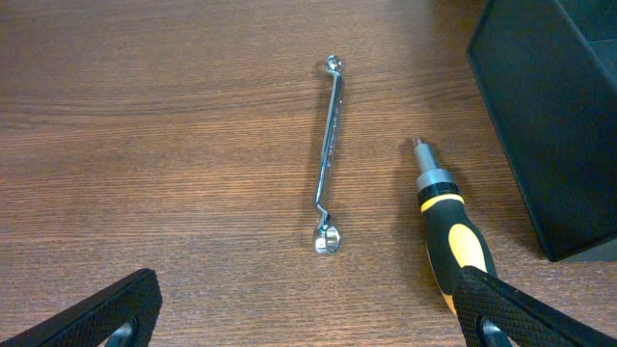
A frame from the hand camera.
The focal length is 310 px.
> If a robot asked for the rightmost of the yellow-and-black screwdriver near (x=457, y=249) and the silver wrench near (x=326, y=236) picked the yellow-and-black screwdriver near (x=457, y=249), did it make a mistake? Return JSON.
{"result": "no"}
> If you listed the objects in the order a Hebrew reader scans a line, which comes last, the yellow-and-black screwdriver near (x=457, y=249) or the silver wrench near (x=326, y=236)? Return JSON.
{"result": "the silver wrench"}
